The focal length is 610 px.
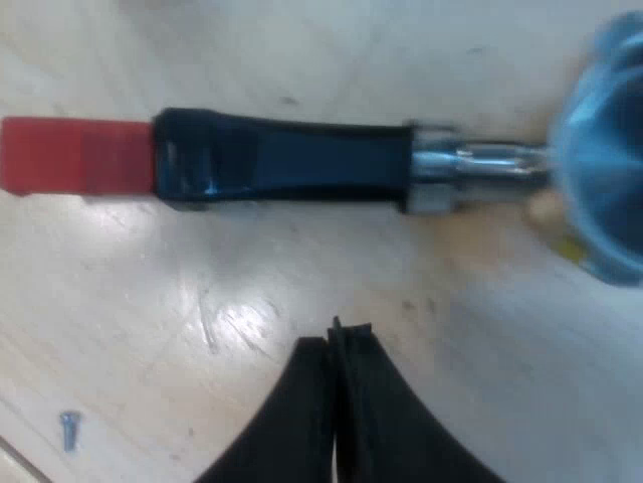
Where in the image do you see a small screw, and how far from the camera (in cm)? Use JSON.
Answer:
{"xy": [68, 428], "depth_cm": 20.2}

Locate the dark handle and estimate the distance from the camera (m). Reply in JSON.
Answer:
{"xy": [286, 161], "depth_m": 0.161}

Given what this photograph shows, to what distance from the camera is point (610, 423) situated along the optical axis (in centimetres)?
17.7

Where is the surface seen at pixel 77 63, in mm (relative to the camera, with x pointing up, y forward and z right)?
(60, 198, -81)

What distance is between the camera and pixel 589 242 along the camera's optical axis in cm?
14.0

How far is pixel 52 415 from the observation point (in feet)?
0.67

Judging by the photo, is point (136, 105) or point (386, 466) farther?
point (136, 105)

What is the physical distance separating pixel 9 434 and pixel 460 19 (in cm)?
19.5

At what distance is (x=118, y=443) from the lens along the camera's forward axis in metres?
0.20

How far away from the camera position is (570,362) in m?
0.18

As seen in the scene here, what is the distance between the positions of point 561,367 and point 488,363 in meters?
0.02

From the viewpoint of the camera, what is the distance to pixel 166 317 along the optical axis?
19.7 centimetres

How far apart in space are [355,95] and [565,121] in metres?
0.07

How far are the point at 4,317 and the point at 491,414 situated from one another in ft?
0.52

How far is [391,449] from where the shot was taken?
75mm

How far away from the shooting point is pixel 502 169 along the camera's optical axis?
158 millimetres

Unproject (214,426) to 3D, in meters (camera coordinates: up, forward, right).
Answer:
(-0.055, 0.195, -0.037)

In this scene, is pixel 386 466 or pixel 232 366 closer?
pixel 386 466

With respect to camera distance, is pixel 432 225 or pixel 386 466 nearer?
pixel 386 466
